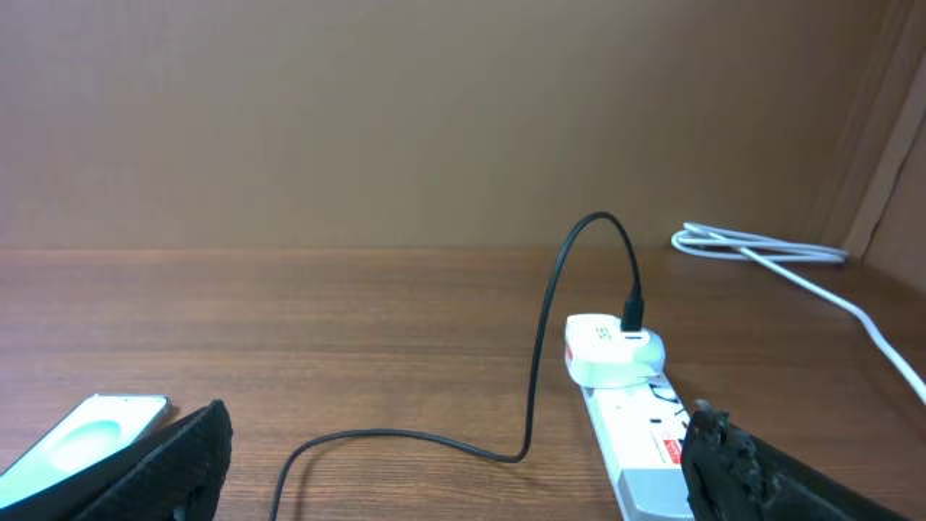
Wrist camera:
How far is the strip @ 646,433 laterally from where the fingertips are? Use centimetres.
12.4 centimetres right, more or less.
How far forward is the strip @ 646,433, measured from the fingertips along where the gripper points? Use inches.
6.4 inches ahead.
